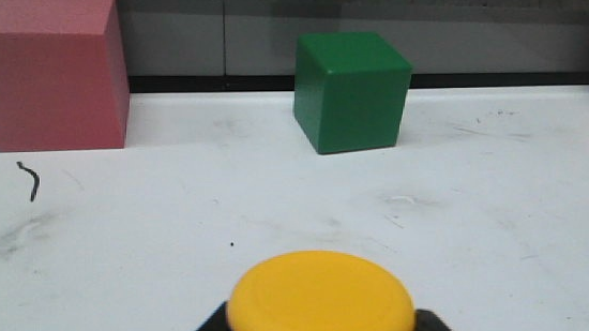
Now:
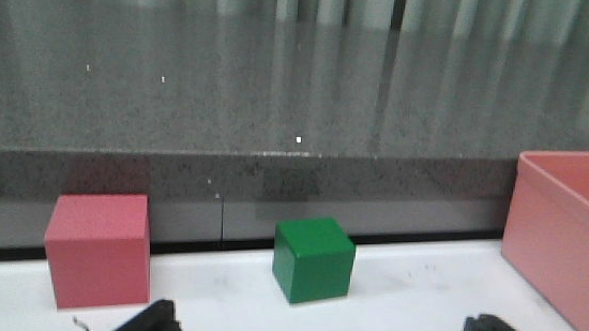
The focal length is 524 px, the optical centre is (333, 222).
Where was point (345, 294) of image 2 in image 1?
[393, 143]
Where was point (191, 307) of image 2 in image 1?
[182, 154]
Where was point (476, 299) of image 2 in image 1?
[571, 150]
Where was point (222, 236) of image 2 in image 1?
[225, 68]
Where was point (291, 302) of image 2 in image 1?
[320, 151]
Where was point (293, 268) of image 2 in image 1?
[323, 96]
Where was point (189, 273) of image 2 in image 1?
[180, 113]
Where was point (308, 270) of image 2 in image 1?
[344, 100]
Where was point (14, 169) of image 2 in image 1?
out of view
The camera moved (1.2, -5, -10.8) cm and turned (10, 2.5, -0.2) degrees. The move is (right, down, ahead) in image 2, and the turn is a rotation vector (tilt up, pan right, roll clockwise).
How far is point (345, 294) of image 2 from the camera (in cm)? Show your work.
In image 1: (393, 143)
Lens distortion: small
Corrected for the turn = (393, 143) rotated by (-10, -2.5, 0.2) degrees = (369, 235)
Shift in y = 235 - 294 = -59 px
Pixels from centre = 235 - 222 = 13 px
Depth = (focal length * move down - pixels from centre * move ahead) / shift = (524 * (-5) - 13 * (-10.8)) / (-59) = (-2620 - (-140.4)) / (-59) = -2479.6 / (-59) = 42.0 cm
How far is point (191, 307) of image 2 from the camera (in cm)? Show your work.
In image 1: (182, 154)
Lens distortion: small
Corrected for the turn = (182, 154) rotated by (-10, -2.5, 0.2) degrees = (158, 245)
Shift in y = 245 - 307 = -62 px
Pixels from centre = 245 - 222 = 23 px
Depth = (focal length * move down - pixels from centre * move ahead) / shift = (524 * (-5) - 23 * (-10.8)) / (-62) = (-2620 - (-248.4)) / (-62) = -2371.6 / (-62) = 38.3 cm
